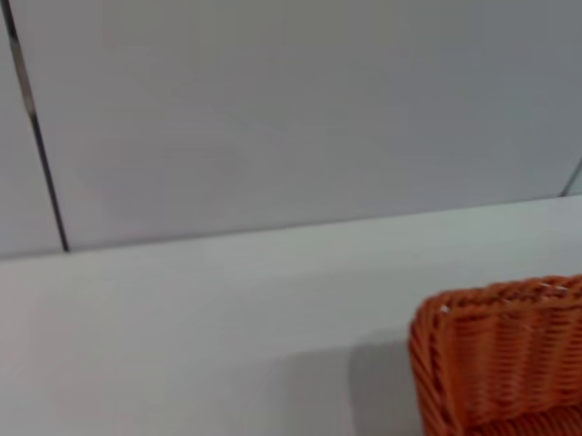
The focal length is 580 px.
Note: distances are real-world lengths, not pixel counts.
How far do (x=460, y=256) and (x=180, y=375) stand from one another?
8.67 inches

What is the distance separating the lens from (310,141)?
0.392 m

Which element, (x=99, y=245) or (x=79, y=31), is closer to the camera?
(x=79, y=31)

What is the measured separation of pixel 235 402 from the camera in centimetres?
34.2

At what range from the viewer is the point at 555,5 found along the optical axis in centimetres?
36.4

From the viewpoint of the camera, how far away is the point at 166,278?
403 mm

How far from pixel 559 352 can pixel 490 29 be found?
197mm

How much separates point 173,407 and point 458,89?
10.65 inches

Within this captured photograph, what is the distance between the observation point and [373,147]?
1.347 ft

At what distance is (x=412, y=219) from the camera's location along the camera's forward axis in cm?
46.4

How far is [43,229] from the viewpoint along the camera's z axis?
0.392 metres

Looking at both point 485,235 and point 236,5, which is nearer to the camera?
point 236,5

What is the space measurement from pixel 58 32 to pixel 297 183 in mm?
184

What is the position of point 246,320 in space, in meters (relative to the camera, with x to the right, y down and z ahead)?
(-0.029, 0.068, 0.382)

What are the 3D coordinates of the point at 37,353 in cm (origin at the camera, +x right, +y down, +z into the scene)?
(-15.4, 8.3, 35.6)

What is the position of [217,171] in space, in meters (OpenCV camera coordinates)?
(-0.049, -0.031, 0.391)

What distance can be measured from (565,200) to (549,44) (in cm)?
15.7

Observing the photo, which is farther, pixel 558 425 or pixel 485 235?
pixel 485 235

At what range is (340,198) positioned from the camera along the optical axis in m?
0.438

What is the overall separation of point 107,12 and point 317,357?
0.232 m

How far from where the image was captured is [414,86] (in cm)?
38.2
